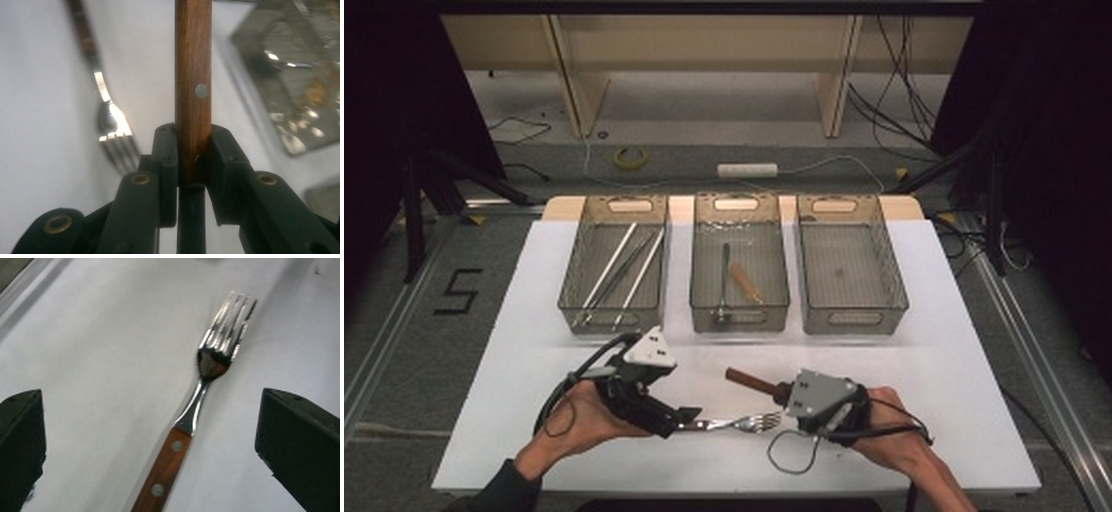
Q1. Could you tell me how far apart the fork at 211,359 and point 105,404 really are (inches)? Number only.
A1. 3.1

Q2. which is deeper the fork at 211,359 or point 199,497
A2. fork at 211,359

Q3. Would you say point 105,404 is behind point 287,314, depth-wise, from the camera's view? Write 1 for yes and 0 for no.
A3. 0

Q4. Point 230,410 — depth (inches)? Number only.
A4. 7.8

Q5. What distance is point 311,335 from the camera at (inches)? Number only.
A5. 9.3

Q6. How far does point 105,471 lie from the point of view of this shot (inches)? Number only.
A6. 6.6

